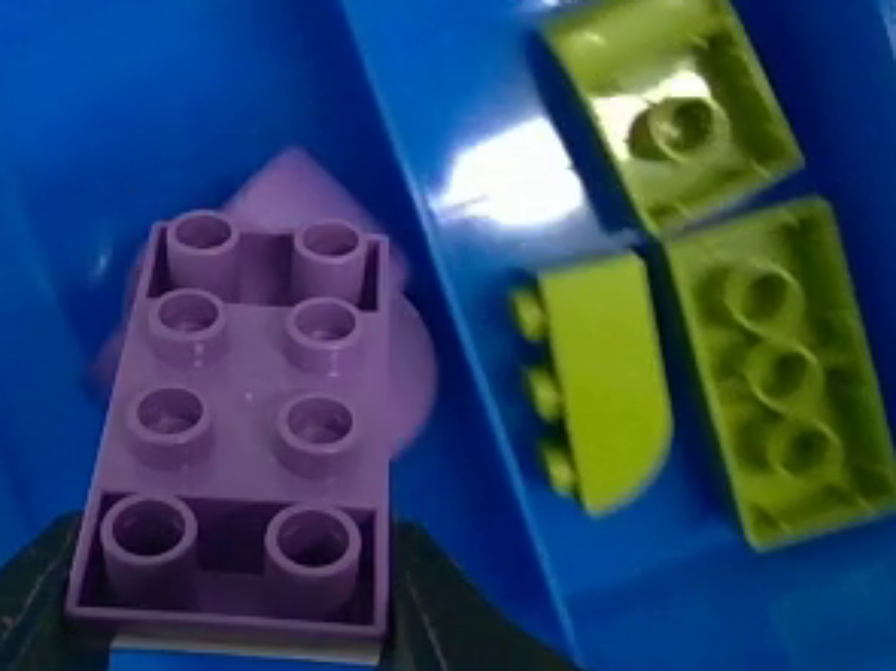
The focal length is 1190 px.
Query: A curtain drawn across the picture starting from the right side would cover which first, the purple brick at (238, 502) or the green brick at (763, 283)?
Result: the green brick
Query: If the purple brick at (238, 502) and the green brick at (763, 283) were lined up directly in front of the lens without changing how far each is from it, which would stay fully visible, the purple brick at (238, 502) or the green brick at (763, 283)?
Result: the purple brick
Query: Which side of the green brick at (763, 283), left or right as the camera sees it, would you poke so that it slides closer to the purple brick at (238, 502)?
Result: right
Query: Suppose a lens blur is added that grows stronger with distance from the camera. Which of the green brick at (763, 283) or the purple brick at (238, 502) would be less blurred?
Result: the purple brick
